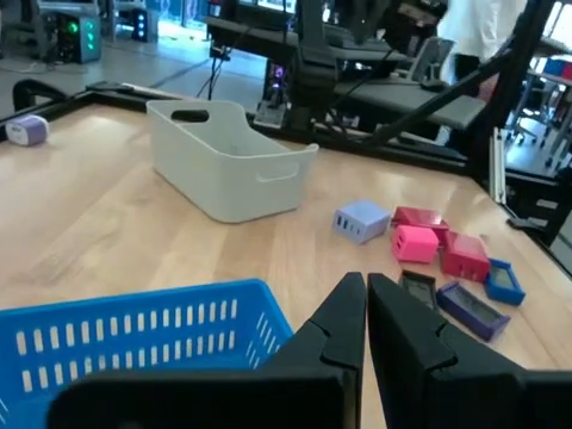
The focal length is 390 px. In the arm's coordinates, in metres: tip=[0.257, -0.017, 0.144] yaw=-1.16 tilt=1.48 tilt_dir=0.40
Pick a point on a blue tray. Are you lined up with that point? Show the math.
Blue tray: pixel (212, 327)
Going straight down, the gripper lands: below the image
Error right in the image ~ -0.064 m
Error up in the image ~ 0.109 m
Image right, in the arm's axes = (cos(yaw), sin(yaw)) = (cos(-1.16), sin(-1.16)) = (0.399, -0.917)
Image up, in the arm's axes = (-sin(yaw), cos(yaw)) = (0.917, 0.399)
Move = error right * image right + error up * image up = -0.064 * (0.399, -0.917) + 0.109 * (0.917, 0.399) = (0.074, 0.102) m
Target = tip + move = (0.257, -0.017) + (0.074, 0.102) = (0.331, 0.085) m
Length of the move = sqrt(0.074**2 + 0.102**2) = 0.126 m
Lined up (within 0.02 m)? 0.126 >= 0.02, so no
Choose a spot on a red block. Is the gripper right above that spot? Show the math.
Red block: pixel (464, 255)
Going straight down, the gripper lands: below the image
Error right in the image ~ 0.163 m
Error up in the image ~ 0.272 m
Image right, in the arm's axes = (cos(yaw), sin(yaw)) = (cos(-1.16), sin(-1.16)) = (0.399, -0.917)
Image up, in the arm's axes = (-sin(yaw), cos(yaw)) = (0.917, 0.399)
Move = error right * image right + error up * image up = 0.163 * (0.399, -0.917) + 0.272 * (0.917, 0.399) = (0.314, -0.041) m
Target = tip + move = (0.257, -0.017) + (0.314, -0.041) = (0.571, -0.058) m
Length of the move = sqrt(0.314**2 + (-0.041)**2) = 0.317 m
Lined up (within 0.02 m)? 0.317 >= 0.02, so no
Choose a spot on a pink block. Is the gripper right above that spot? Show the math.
Pink block: pixel (414, 238)
Going straight down, the gripper lands: below the image
Error right in the image ~ 0.108 m
Error up in the image ~ 0.283 m
Image right, in the arm's axes = (cos(yaw), sin(yaw)) = (cos(-1.16), sin(-1.16)) = (0.399, -0.917)
Image up, in the arm's axes = (-sin(yaw), cos(yaw)) = (0.917, 0.399)
Move = error right * image right + error up * image up = 0.108 * (0.399, -0.917) + 0.283 * (0.917, 0.399) = (0.303, 0.014) m
Target = tip + move = (0.257, -0.017) + (0.303, 0.014) = (0.560, -0.003) m
Length of the move = sqrt(0.303**2 + 0.014**2) = 0.303 m
Lined up (within 0.02 m)? 0.303 >= 0.02, so no
